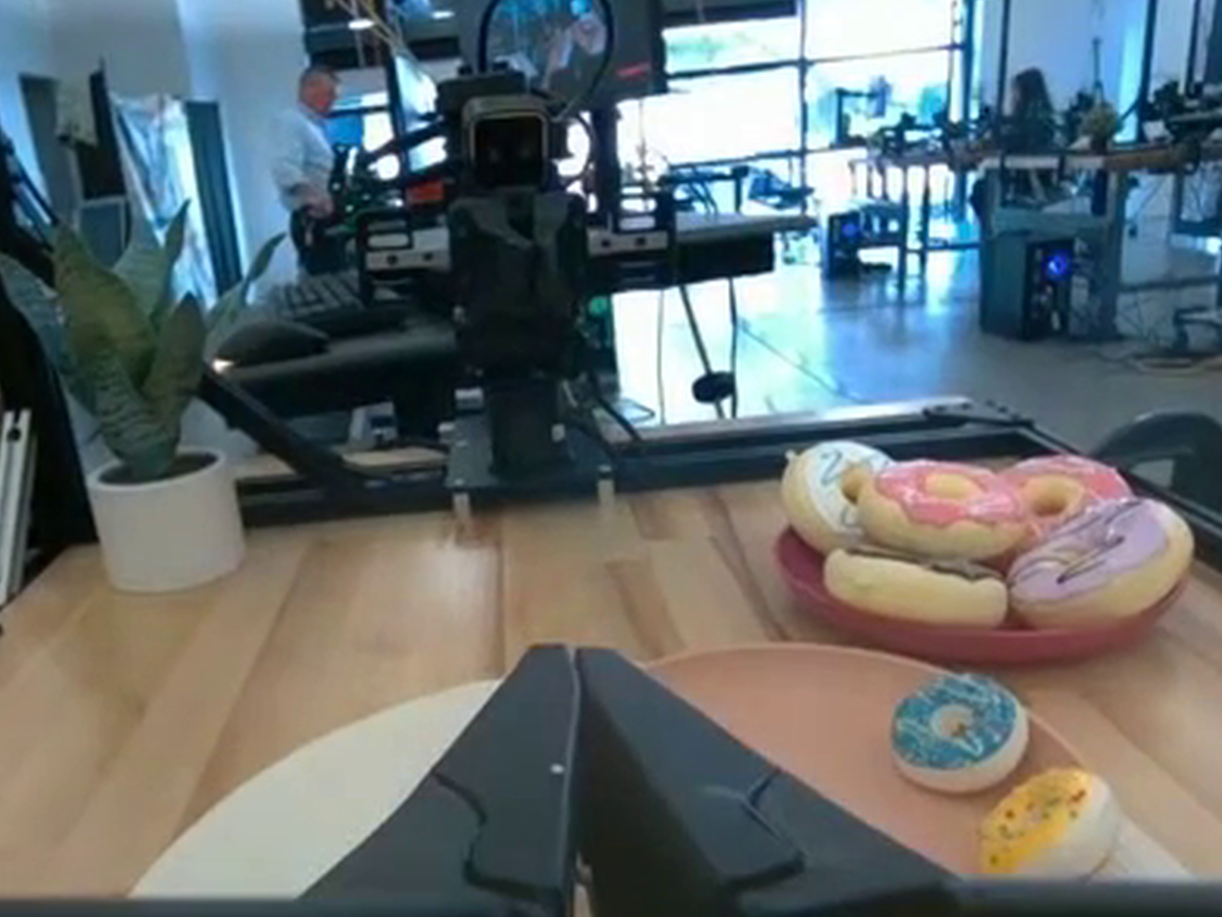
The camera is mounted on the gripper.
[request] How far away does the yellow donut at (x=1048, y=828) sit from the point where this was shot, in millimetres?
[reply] It's roughly 302mm from the lens.
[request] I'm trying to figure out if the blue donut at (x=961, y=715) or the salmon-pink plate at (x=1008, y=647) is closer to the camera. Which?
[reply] The blue donut, it seems.
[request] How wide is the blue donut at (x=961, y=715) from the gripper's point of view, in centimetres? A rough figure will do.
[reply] It measures about 4cm.
